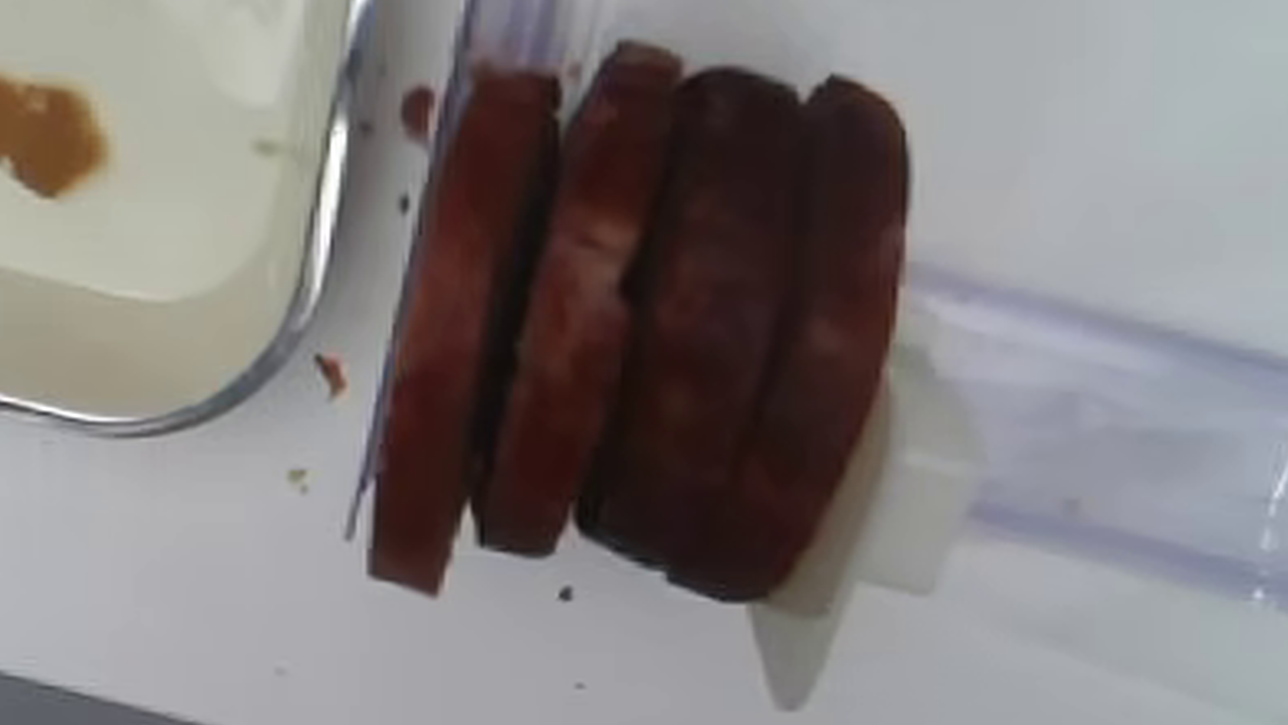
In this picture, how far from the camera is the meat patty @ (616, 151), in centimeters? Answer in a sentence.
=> From the viewpoint of this photo, the meat patty @ (616, 151) is 16.1 cm away.
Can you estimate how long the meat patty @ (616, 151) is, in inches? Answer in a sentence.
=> The estimated length of the meat patty @ (616, 151) is 2.2 in.
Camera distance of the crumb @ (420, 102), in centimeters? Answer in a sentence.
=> Along the camera's viewing axis, the crumb @ (420, 102) is 21.2 cm out.
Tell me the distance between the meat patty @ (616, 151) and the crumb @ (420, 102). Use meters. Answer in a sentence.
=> Measured point to point, the meat patty @ (616, 151) and the crumb @ (420, 102) are 0.057 m apart.
